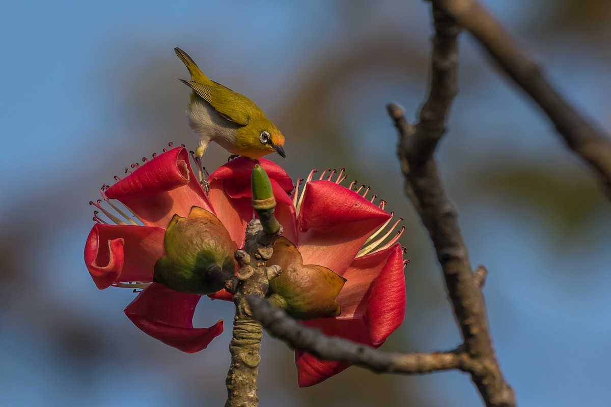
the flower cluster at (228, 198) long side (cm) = 18.0
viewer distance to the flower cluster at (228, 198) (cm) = 66.3
